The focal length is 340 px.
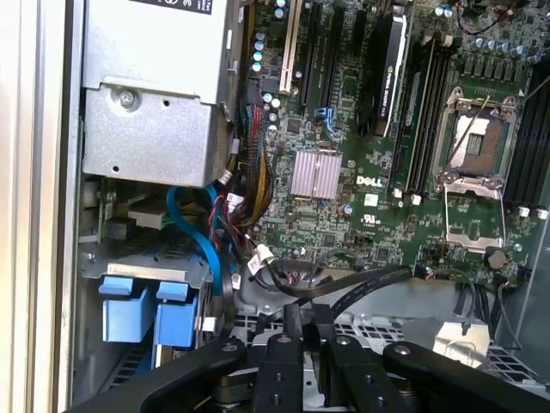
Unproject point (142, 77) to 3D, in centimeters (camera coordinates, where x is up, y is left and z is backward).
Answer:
(6.5, 6.5, -16.6)

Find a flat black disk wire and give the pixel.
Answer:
[369,279]

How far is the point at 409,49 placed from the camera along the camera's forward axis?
30.0 cm

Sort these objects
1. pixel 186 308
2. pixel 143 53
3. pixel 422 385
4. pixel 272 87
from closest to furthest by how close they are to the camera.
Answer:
pixel 422 385, pixel 143 53, pixel 186 308, pixel 272 87

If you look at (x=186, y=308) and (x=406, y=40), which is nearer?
(x=186, y=308)

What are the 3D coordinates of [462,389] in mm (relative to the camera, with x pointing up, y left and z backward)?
(-49, -51, -92)

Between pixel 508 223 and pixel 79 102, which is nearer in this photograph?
pixel 79 102

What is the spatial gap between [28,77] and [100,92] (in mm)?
216

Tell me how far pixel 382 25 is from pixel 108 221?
0.803 ft

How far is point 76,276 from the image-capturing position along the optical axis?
0.184 metres

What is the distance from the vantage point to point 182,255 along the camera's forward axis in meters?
0.229

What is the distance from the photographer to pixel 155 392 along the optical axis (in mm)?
88

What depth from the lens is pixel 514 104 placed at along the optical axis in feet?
1.074

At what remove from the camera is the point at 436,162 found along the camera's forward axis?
0.330 metres

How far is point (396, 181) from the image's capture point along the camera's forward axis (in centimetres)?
31.7

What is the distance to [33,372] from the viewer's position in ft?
1.173

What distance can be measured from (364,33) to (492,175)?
186 millimetres

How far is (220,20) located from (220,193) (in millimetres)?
120
